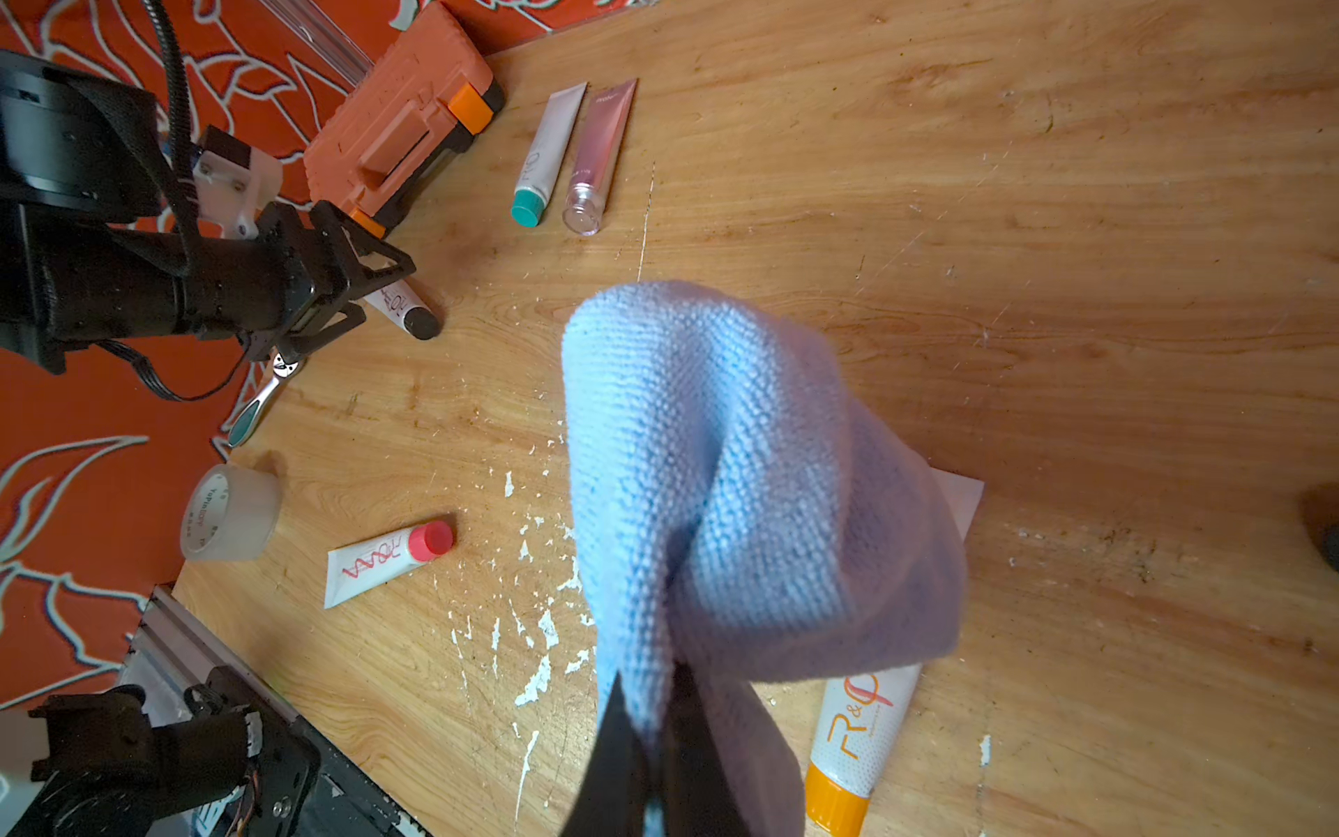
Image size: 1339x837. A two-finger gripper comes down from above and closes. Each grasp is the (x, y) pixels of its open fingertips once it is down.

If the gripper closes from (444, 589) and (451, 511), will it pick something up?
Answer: No

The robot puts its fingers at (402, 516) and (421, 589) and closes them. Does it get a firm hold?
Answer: Yes

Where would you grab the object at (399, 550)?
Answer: [[381, 600], [389, 527]]

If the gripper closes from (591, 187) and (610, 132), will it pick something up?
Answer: No

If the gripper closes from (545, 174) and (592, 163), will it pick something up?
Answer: No

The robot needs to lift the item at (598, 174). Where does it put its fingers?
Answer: [[570, 165], [634, 153]]

